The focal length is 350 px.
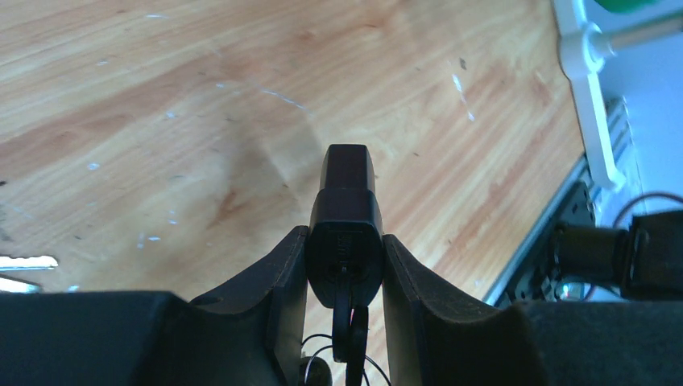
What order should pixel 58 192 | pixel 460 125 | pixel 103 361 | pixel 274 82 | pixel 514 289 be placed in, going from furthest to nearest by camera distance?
pixel 514 289 → pixel 460 125 → pixel 274 82 → pixel 58 192 → pixel 103 361

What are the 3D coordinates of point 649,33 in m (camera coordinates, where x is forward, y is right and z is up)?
(0.352, 0.309, 0.167)

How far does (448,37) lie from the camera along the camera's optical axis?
11.23 inches

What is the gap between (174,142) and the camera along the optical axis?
16.7 cm

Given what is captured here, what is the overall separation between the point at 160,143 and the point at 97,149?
0.03 metres

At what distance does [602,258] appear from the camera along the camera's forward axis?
13.23 inches

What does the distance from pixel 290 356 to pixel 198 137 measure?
0.391 ft

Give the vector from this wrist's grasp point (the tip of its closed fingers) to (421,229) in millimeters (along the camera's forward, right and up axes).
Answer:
(119, 58, -7)

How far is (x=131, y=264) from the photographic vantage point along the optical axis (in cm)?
15.7

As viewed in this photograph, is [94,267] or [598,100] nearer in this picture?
[94,267]

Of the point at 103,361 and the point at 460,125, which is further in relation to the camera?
the point at 460,125

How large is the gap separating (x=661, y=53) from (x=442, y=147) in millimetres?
438

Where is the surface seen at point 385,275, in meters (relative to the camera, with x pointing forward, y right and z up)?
(0.125, 0.014, -0.028)

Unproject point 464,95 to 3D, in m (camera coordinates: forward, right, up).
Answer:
(0.299, 0.100, 0.087)

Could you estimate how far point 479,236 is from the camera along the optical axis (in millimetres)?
313

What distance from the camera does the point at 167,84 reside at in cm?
16.5

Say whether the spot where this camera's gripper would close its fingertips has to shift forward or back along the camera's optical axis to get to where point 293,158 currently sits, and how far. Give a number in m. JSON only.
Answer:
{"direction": "forward", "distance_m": 0.055}

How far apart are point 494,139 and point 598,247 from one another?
15.3 centimetres

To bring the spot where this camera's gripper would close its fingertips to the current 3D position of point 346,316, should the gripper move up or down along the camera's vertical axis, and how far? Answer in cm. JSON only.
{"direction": "down", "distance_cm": 2.0}

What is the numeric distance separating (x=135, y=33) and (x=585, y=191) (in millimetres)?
488

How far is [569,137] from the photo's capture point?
422mm

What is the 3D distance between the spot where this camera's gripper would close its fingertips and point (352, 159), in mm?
34

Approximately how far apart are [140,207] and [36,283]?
0.154ft

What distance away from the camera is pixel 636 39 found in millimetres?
361

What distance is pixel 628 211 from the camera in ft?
1.80

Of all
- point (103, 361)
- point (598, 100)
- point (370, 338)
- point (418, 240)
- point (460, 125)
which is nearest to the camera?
point (103, 361)

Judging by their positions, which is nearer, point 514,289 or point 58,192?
point 58,192
